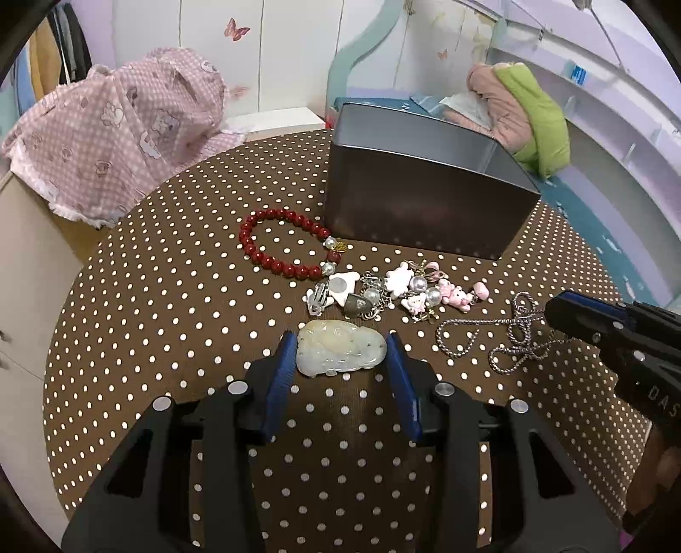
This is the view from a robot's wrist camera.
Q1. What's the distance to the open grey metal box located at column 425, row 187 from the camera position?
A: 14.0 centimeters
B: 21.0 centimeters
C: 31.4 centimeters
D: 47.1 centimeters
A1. A

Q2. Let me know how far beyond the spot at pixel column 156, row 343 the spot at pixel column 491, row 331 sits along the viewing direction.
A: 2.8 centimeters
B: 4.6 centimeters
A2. A

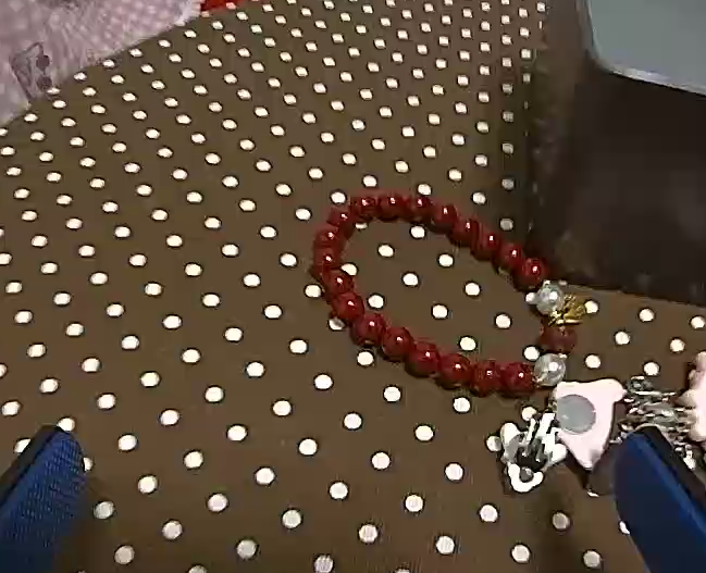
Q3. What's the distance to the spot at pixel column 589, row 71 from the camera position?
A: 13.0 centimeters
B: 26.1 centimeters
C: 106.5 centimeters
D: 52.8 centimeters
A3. A

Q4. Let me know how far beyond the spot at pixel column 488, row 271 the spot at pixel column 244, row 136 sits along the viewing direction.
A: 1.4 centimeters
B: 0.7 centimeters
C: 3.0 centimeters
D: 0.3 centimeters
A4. C

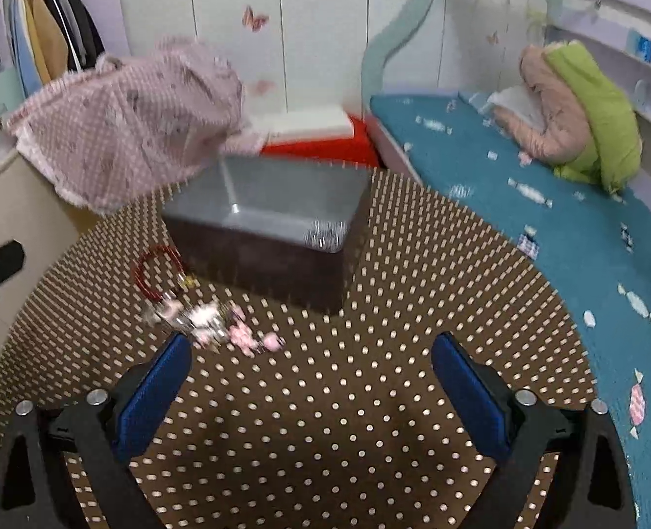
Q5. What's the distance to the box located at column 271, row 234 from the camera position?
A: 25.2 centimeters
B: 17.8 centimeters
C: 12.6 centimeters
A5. B

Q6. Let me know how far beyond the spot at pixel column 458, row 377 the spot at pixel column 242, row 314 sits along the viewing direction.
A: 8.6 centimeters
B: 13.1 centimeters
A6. B

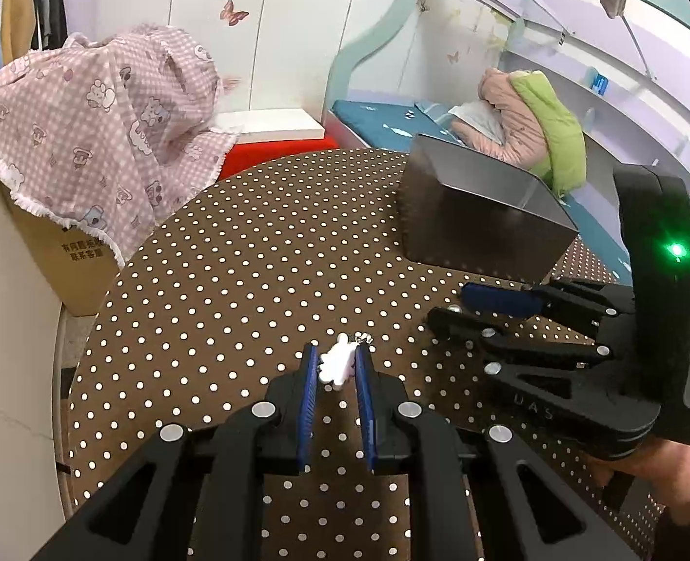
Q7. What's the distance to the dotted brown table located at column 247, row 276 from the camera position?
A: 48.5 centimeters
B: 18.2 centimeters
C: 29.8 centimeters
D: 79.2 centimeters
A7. B

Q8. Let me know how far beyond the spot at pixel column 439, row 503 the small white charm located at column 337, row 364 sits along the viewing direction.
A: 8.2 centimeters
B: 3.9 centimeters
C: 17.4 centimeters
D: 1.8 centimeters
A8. A

